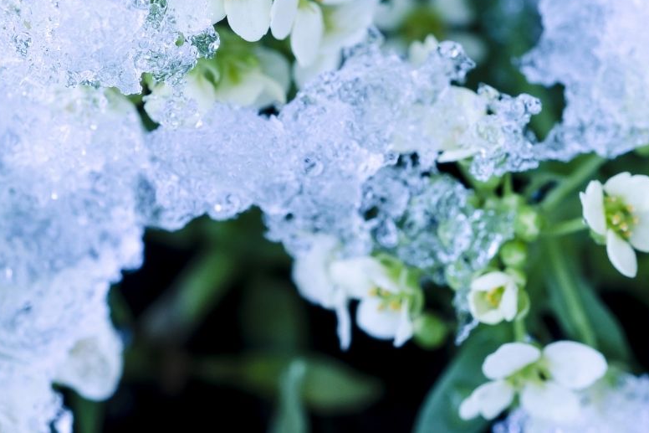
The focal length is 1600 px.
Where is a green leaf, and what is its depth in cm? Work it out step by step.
Pixel: (314, 389)
Endpoints: (197, 363), (380, 393)
Size in the image = √((380 − 197)² + (393 − 363)²) = 185 px
Physical size ≈ 1.1 cm
Distance from the camera = focal length × physical size / size in the image = 1600 × 1.1 / 185 = 9.5 cm
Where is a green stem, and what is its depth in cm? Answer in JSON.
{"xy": [569, 292], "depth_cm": 8.1}
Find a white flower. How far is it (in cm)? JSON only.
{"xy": [535, 379], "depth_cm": 7.6}
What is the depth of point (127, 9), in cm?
6.8
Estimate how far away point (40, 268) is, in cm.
7.7
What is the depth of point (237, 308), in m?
0.10
